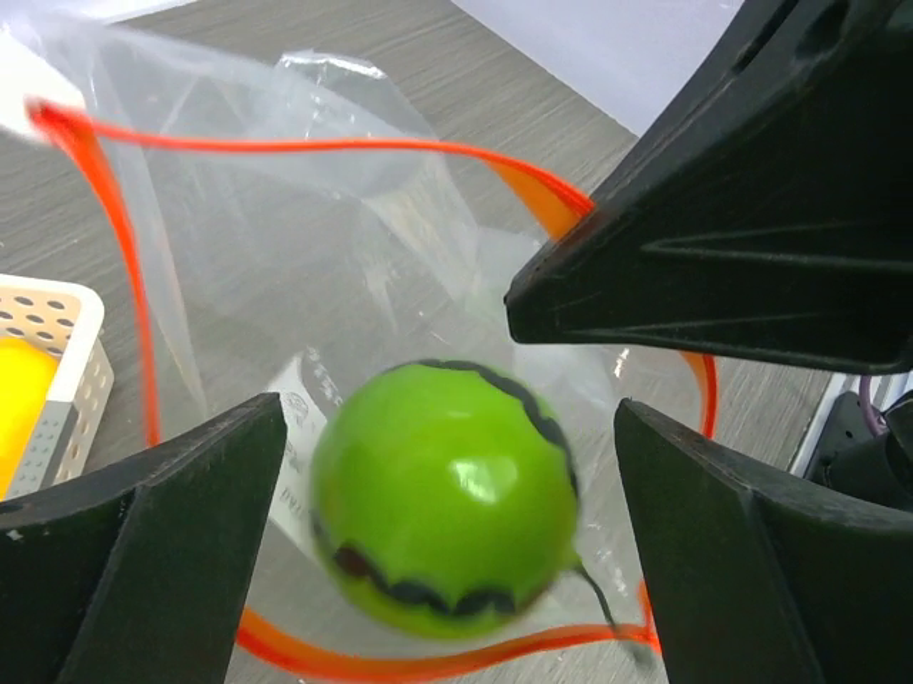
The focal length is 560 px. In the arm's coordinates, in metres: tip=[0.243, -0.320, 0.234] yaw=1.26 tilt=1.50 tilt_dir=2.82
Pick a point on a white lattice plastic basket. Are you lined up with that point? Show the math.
White lattice plastic basket: at (52, 314)
Where the gripper would land if it went straight down: (364, 582)
Error right in the image ≈ -0.187 m
Error up in the image ≈ 0.110 m
Image right, in the arm's axes = (cos(yaw), sin(yaw)) = (cos(1.26), sin(1.26)) = (0.306, 0.952)
Image up, in the arm's axes = (-sin(yaw), cos(yaw)) = (-0.952, 0.306)
Move = error right × image right + error up × image up = -0.187 × (0.306, 0.952) + 0.110 × (-0.952, 0.306) = (-0.162, -0.144) m
New position = tip + move = (0.243, -0.320) + (-0.162, -0.144) = (0.081, -0.464) m
Distance to move = √((-0.162)² + (-0.144)²) = 0.217 m
Lined up (within 0.02 m)? 0.217 ≥ 0.02, so no
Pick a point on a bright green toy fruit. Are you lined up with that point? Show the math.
Bright green toy fruit: at (461, 519)
Where the gripper would land if it went straight down: (364, 582)
Error right in the image ≈ 0.001 m
Error up in the image ≈ -0.033 m (measured in the arm's xy plane; from this camera angle, the point appears above the landing spot)
Image right, in the arm's axes = (cos(yaw), sin(yaw)) = (cos(1.26), sin(1.26)) = (0.306, 0.952)
Image up, in the arm's axes = (-sin(yaw), cos(yaw)) = (-0.952, 0.306)
Move = error right × image right + error up × image up = 0.001 × (0.306, 0.952) + (-0.033) × (-0.952, 0.306) = (0.032, -0.009) m
New position = tip + move = (0.243, -0.320) + (0.032, -0.009) = (0.275, -0.329) m
Distance to move = √(0.032² + (-0.009)²) = 0.033 m
Lined up (within 0.02 m)? 0.033 ≥ 0.02, so no
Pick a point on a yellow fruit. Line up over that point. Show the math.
Yellow fruit: at (26, 369)
Where the gripper would land if it went straight down: (364, 582)
Error right in the image ≈ -0.185 m
Error up in the image ≈ 0.075 m
Image right, in the arm's axes = (cos(yaw), sin(yaw)) = (cos(1.26), sin(1.26)) = (0.306, 0.952)
Image up, in the arm's axes = (-sin(yaw), cos(yaw)) = (-0.952, 0.306)
Move = error right × image right + error up × image up = -0.185 × (0.306, 0.952) + 0.075 × (-0.952, 0.306) = (-0.128, -0.153) m
New position = tip + move = (0.243, -0.320) + (-0.128, -0.153) = (0.115, -0.473) m
Distance to move = √((-0.128)² + (-0.153)²) = 0.199 m
Lined up before moving (within 0.02 m)? 0.199 ≥ 0.02, so no
